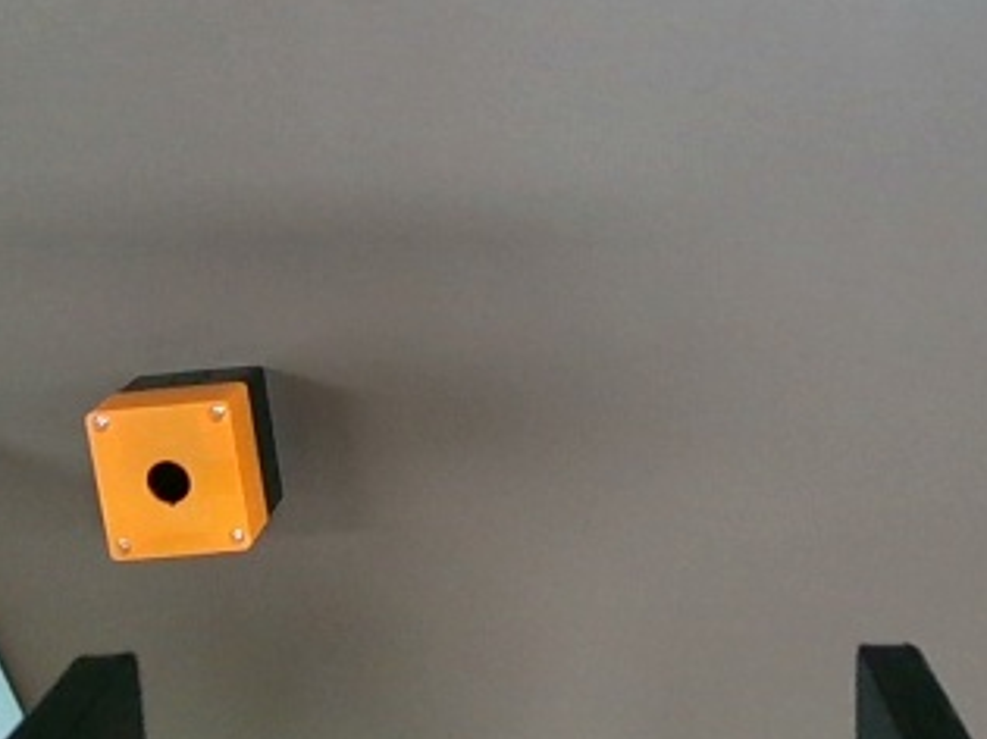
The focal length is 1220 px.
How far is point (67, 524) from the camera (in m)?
0.67
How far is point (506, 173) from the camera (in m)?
0.63
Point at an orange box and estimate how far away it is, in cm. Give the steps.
Pixel: (186, 471)
Edge pixels: (172, 376), (197, 552)
Size in pixels = sqrt((197 - 172)**2 + (552 - 376)**2) = 178 px
Real size ~ 9.0 cm
Depth = focal length * real size / size in pixels = 1220 * 9.0 / 178 = 61.7 cm
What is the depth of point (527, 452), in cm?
65.5
